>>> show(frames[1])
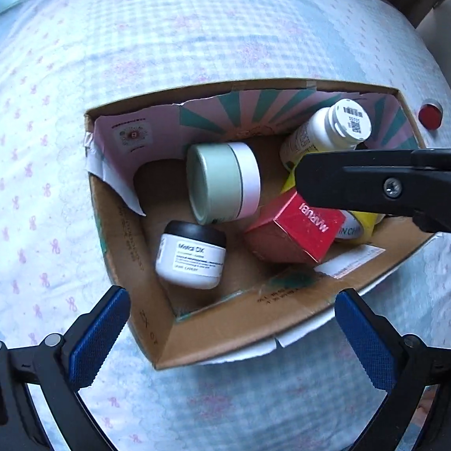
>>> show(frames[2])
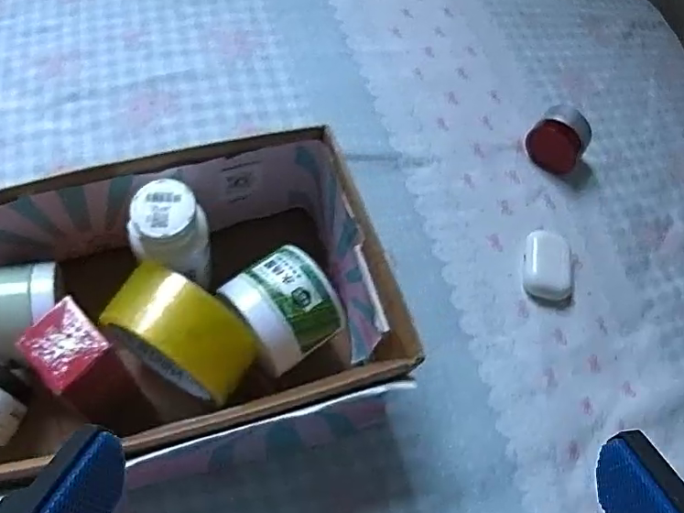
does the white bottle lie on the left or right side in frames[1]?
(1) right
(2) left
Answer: 1
